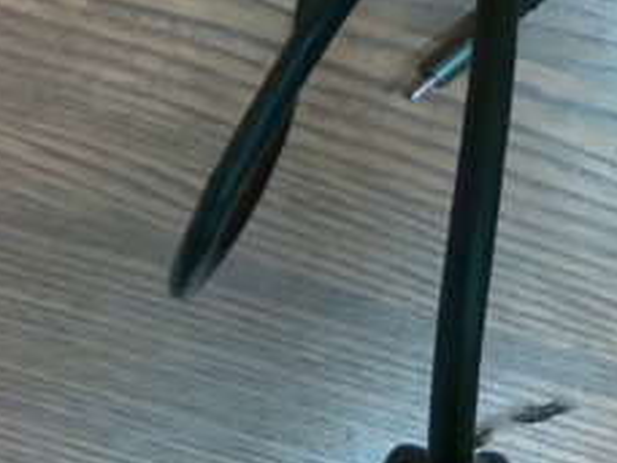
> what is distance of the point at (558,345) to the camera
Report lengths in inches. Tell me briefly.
Along the camera's viewing axis, the point at (558,345) is 9.4 in out.
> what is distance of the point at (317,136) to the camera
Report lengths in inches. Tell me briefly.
Along the camera's viewing axis, the point at (317,136) is 9.2 in out.
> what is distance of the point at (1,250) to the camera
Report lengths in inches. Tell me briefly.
Along the camera's viewing axis, the point at (1,250) is 10.1 in out.
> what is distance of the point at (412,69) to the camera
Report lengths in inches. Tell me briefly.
Along the camera's viewing axis, the point at (412,69) is 8.9 in out.
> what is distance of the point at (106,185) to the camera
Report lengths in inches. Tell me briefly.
Along the camera's viewing axis, the point at (106,185) is 9.7 in out.
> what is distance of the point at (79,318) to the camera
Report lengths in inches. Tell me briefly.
Along the camera's viewing axis, the point at (79,318) is 10.2 in out.
